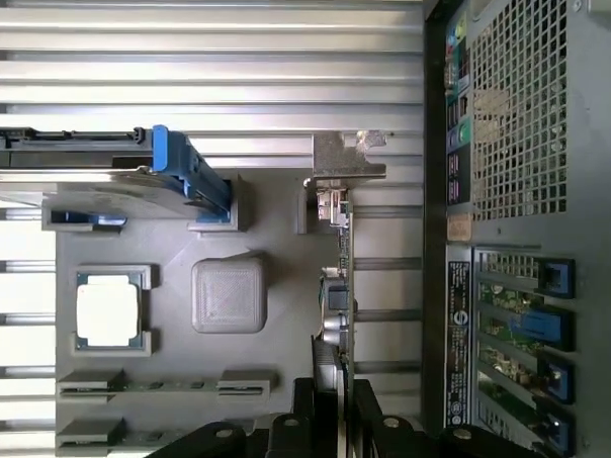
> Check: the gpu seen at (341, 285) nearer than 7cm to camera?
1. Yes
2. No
2.
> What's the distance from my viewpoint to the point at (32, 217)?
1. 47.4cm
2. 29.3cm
2.
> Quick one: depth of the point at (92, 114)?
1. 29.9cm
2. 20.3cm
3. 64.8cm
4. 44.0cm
1.
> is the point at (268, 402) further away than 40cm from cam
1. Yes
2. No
2.
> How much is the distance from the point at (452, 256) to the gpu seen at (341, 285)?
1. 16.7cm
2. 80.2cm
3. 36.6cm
1.
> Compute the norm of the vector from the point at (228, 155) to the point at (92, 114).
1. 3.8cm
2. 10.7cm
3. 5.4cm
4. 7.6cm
2.
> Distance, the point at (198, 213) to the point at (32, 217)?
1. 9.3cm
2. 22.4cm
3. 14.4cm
3.
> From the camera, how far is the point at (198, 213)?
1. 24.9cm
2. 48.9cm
1.
